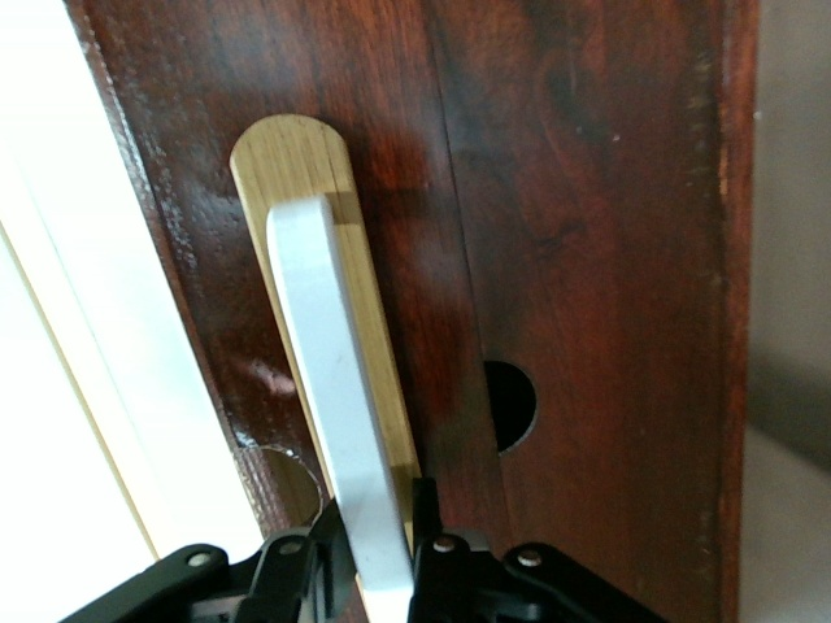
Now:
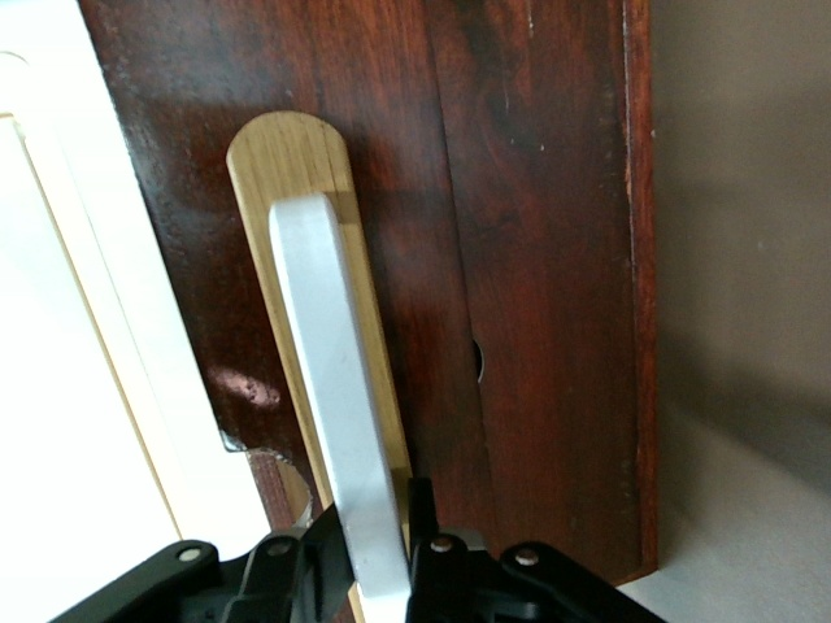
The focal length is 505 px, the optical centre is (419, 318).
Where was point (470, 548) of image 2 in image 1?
on the gripper
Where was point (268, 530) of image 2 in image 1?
hidden
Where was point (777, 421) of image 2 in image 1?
out of view
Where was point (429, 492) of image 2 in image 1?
on the gripper
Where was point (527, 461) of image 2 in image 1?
[589, 515]
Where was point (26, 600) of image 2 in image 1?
out of view
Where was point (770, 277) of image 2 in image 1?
out of view
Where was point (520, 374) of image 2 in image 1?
[582, 415]
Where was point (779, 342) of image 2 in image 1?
out of view
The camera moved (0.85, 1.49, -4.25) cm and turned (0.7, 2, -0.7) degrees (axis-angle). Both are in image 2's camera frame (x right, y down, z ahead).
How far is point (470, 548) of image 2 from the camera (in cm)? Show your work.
Same point in image 1: it moves with the camera, so can't triangulate
Depth ≈ 12.1 cm
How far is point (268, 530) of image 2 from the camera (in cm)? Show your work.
Same point in image 1: hidden, so can't triangulate
Depth ≈ 24.8 cm
